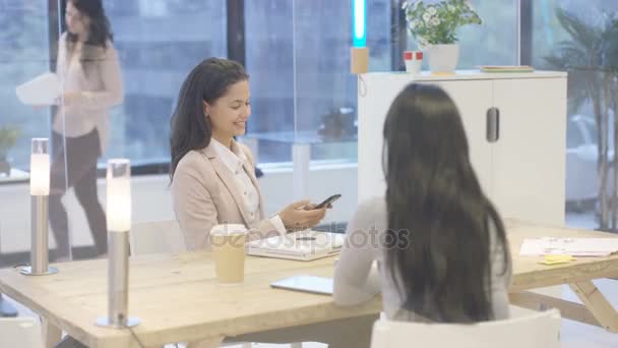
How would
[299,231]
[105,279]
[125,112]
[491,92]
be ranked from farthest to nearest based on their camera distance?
[125,112] → [491,92] → [299,231] → [105,279]

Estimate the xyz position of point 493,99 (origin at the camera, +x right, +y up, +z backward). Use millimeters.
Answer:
(867, 351, -4664)

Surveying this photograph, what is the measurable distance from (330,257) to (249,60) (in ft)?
9.98

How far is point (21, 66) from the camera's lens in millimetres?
5191

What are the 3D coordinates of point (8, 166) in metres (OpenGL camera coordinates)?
(-1.59, 0.04, -5.25)

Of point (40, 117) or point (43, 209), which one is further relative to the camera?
point (40, 117)

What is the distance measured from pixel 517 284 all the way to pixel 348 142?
3.65 metres

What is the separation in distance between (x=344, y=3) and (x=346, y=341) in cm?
351

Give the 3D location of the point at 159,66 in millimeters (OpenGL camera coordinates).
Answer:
(-841, 601, -5562)

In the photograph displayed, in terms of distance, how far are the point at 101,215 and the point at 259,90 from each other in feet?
3.97

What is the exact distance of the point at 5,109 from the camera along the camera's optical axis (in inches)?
205

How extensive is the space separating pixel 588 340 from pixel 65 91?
2936 millimetres

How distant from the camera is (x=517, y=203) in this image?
4.79m

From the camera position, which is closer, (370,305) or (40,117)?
(370,305)

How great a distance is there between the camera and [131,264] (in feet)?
9.58

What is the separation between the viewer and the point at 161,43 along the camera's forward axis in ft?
18.2

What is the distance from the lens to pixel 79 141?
212 inches

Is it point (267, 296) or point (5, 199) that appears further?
point (5, 199)

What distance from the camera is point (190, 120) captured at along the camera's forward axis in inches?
133

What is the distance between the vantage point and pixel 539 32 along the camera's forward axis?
6.46 m

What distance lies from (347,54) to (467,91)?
172cm

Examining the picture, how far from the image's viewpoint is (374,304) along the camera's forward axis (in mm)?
2525

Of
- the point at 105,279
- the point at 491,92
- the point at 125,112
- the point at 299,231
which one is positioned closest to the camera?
the point at 105,279
